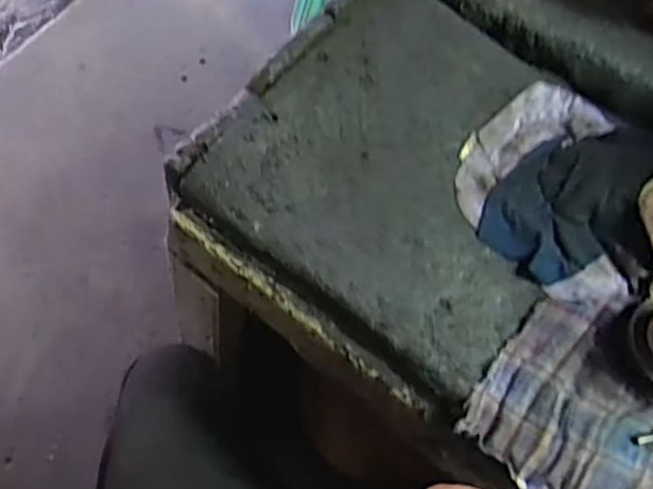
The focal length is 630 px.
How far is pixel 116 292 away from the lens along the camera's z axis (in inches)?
51.91

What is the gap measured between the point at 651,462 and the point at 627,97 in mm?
278

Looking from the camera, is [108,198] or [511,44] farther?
[108,198]

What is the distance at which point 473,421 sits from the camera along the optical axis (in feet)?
1.37

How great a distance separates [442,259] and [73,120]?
124.9cm

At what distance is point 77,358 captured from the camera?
4.044ft

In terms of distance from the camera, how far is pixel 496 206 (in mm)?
491

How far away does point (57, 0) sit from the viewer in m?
1.94

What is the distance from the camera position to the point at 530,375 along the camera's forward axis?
43.5cm

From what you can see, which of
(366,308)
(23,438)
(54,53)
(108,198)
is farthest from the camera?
(54,53)

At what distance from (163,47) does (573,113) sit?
1.32 meters

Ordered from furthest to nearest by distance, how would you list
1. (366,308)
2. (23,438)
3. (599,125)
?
(23,438) > (599,125) > (366,308)

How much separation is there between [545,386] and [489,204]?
5.31 inches

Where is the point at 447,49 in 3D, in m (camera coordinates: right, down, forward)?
(0.093, -0.160, 0.535)

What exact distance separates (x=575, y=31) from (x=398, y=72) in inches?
6.00

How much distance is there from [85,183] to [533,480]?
1218 millimetres

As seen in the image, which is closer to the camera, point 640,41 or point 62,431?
point 640,41

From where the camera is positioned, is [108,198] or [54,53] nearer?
[108,198]

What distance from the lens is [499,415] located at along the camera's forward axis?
0.43 m

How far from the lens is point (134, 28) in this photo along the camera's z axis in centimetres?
162.6

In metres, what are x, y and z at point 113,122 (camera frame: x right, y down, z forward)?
(-0.527, -0.303, 1.471)

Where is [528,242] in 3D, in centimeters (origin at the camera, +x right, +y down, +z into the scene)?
(13.6, -0.2, 47.6)

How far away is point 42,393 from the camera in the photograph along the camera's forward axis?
1187mm
